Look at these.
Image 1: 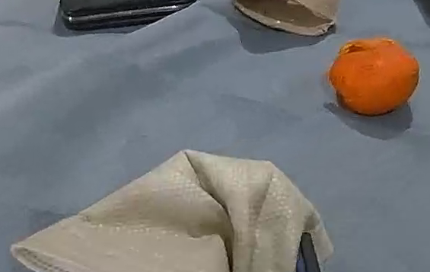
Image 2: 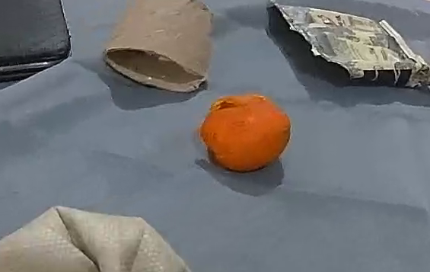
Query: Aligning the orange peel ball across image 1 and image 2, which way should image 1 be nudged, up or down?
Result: down
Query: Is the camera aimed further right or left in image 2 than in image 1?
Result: right
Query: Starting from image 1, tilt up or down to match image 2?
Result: up
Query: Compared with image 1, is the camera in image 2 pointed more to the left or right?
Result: right
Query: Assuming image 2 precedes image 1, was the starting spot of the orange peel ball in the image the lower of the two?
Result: yes
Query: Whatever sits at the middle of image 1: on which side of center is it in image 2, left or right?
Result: left
